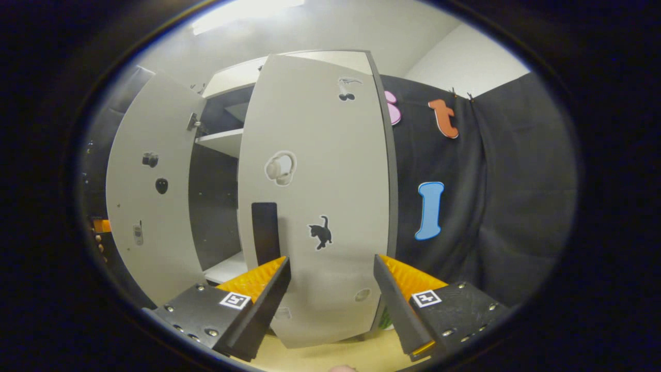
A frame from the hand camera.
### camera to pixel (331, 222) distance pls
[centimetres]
About 28.8 centimetres

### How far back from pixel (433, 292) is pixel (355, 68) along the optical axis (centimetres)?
About 26.0 centimetres

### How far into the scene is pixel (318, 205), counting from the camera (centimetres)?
About 28.2 centimetres

